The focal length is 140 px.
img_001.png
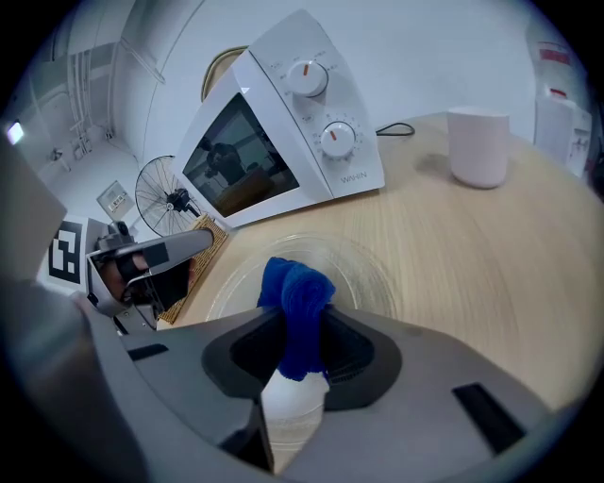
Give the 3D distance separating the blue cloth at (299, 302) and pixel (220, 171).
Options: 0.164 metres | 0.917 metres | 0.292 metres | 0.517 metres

0.292 metres

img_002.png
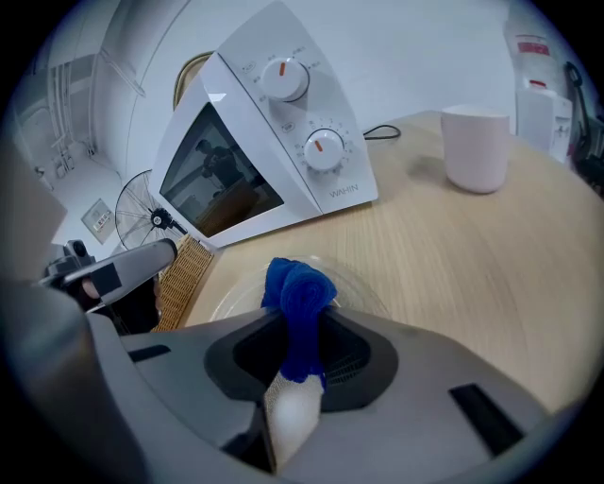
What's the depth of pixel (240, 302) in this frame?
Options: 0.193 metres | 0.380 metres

0.193 metres

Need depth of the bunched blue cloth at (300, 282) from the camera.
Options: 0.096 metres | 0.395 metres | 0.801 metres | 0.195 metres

0.096 metres

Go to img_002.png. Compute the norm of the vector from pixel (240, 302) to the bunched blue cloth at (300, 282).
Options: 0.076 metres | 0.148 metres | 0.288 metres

0.148 metres

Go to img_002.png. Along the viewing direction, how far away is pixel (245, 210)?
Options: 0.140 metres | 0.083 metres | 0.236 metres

0.236 metres

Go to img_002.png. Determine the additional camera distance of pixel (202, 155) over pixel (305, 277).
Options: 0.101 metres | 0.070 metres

0.070 metres

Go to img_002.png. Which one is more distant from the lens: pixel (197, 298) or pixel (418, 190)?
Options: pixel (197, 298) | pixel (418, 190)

pixel (197, 298)

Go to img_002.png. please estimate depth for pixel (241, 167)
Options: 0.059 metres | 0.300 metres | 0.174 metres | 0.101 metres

0.174 metres

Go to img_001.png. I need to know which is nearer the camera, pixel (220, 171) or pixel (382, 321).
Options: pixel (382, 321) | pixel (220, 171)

pixel (382, 321)

